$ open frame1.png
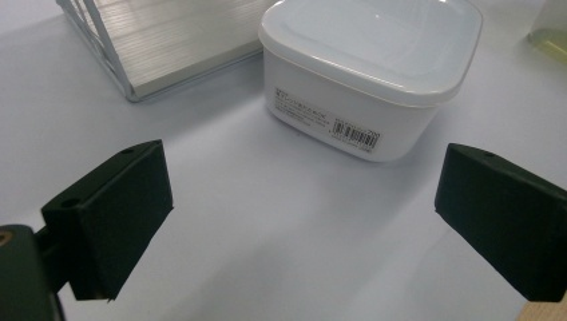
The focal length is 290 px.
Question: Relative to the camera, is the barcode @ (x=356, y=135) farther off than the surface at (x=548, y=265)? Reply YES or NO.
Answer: YES

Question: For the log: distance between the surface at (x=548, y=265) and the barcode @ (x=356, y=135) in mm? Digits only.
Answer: 113

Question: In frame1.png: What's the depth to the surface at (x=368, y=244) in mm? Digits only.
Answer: 151

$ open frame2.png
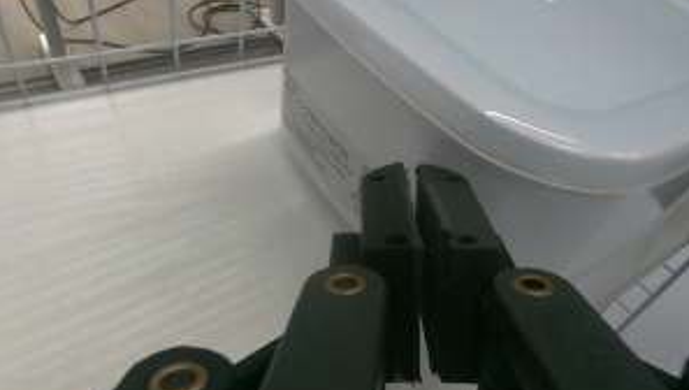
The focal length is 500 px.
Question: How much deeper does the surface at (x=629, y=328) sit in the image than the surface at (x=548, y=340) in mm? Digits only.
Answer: 330

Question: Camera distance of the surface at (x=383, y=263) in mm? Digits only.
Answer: 87

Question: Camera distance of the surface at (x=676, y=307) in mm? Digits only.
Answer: 413

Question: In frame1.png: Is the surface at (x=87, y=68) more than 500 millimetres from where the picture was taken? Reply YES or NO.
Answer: NO

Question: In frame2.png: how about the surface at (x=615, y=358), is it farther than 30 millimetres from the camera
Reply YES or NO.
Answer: YES

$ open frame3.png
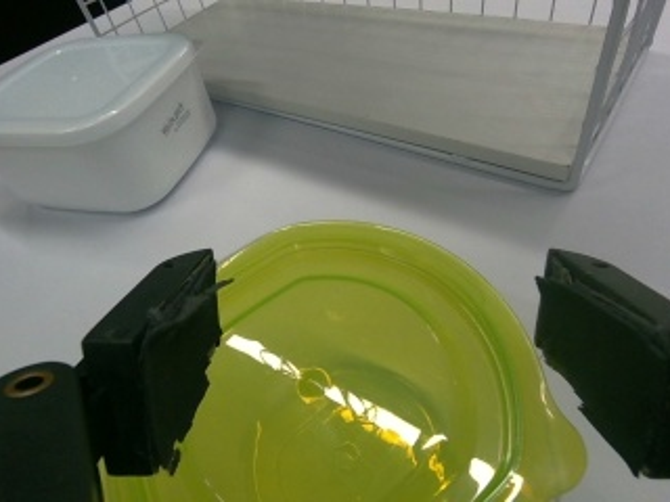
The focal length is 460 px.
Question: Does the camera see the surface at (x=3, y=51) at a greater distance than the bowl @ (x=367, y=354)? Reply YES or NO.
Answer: YES

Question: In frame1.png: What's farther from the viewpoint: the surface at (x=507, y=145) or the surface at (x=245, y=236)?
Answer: surface at (x=507, y=145)

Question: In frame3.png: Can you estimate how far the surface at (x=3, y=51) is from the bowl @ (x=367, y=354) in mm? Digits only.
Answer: 671

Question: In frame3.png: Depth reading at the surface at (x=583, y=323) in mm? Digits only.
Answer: 81

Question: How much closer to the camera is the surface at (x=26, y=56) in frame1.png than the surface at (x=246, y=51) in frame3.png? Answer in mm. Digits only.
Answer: 144

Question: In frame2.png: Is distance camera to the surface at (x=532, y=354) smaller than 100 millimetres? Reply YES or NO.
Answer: YES

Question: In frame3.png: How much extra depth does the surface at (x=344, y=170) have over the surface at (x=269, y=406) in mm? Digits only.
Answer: 110

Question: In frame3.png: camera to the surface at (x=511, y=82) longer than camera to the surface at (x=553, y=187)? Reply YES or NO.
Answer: YES

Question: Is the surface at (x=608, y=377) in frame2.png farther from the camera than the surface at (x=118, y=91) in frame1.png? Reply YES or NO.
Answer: NO

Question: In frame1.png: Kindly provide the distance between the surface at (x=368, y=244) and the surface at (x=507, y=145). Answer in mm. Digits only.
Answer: 137

